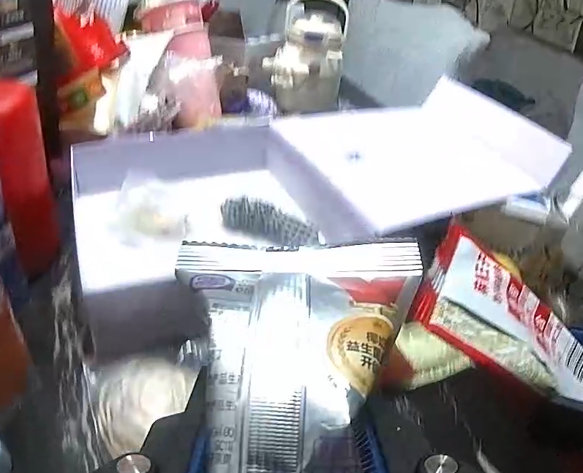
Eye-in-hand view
<question>Determine the additional camera distance of the point at <365, 146> over the point at <42, 463>.
Options: 12 cm | 25 cm | 17 cm | 8 cm</question>
<answer>25 cm</answer>
<question>Is the point at <567, 266> at less than 80 cm from the camera?
Options: No | Yes</question>
<answer>Yes</answer>
<question>Give me the range from the camera to the point at <426, 153>.
Options: 24 cm | 46 cm</question>
<answer>46 cm</answer>
<question>Say which is nearer to the lens: the point at <466, 436> or the point at <380, 77>.
Options: the point at <380, 77> | the point at <466, 436></question>
<answer>the point at <466, 436></answer>
<question>please estimate depth for the point at <493, 118>
Options: 49 cm | 98 cm</question>
<answer>49 cm</answer>
